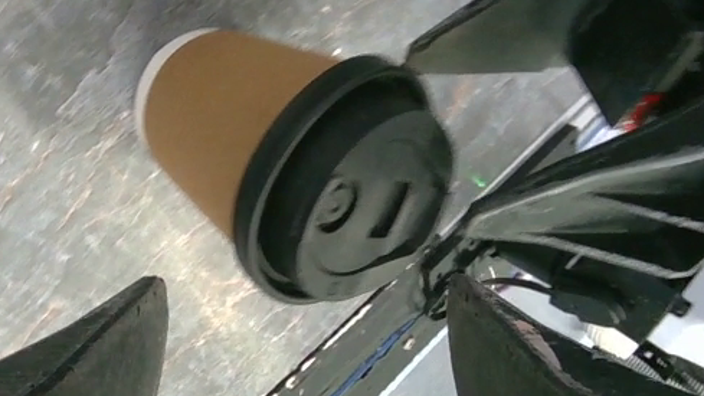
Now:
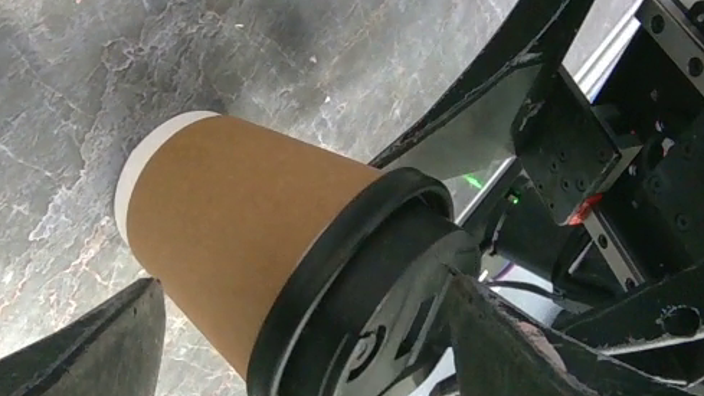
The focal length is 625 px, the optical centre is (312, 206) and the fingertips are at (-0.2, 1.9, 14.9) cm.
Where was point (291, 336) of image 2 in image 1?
[269, 176]
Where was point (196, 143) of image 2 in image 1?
[211, 45]
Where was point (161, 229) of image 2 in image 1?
[172, 114]
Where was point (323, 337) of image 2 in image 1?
[301, 186]
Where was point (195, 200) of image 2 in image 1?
[205, 86]
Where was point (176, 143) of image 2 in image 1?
[193, 46]
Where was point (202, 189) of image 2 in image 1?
[212, 78]
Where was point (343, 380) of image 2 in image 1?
[314, 224]
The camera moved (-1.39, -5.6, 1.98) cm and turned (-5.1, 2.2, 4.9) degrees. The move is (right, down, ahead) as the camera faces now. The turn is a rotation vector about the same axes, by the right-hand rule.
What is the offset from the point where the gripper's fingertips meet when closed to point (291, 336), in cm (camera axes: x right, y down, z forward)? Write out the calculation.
Match in image 1: (269, 176)
Lens distortion: small
Without the rotation = (269, 176) rotated by (5.1, -2.2, -4.9) degrees = (240, 125)
Parallax in y = 125 - 336 = -211 px
Pixels from centre = 125 - 206 = -81 px
Depth = (focal length * move down - pixels from centre * move ahead) / parallax = (625 * (-5.6) - (-81) * 1.98) / (-211) = (-3500 - (-160.38)) / (-211) = -3339.62 / (-211) = 15.8 cm
Right of the camera = (x - centre x) * depth / focal length = (291 - 312) * 15.8 / 625 = -0.5 cm
Down from the camera = (y - centre y) * depth / focal length = (336 - 206) * 15.8 / 625 = 3.3 cm
From the fingertips = (right, down, depth) - fingertips = (-0.5, 3.3, 15.8) - (-0.2, 1.9, 14.9) = (-0.3, 1.4, 0.9) cm
Between the fingers? maybe
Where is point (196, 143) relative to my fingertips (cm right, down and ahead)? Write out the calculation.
Match in image 1: (211, 45)
Lens distortion: small
Without the rotation = (211, 45) rotated by (5.1, -2.2, -4.9) degrees = (167, -7)
Parallax in y = -7 - 143 = -150 px
Pixels from centre = -7 - 206 = -213 px
Depth = (focal length * move down - pixels from centre * move ahead) / parallax = (625 * (-5.6) - (-213) * 1.98) / (-150) = (-3500 - (-421.74)) / (-150) = -3078.26 / (-150) = 20.5 cm
Right of the camera = (x - centre x) * depth / focal length = (196 - 312) * 20.5 / 625 = -3.8 cm
Down from the camera = (y - centre y) * depth / focal length = (143 - 206) * 20.5 / 625 = -2.1 cm
From the fingertips = (right, down, depth) - fingertips = (-3.8, -2.1, 20.5) - (-0.2, 1.9, 14.9) = (-3.6, -4.0, 5.6) cm
Between the fingers? no
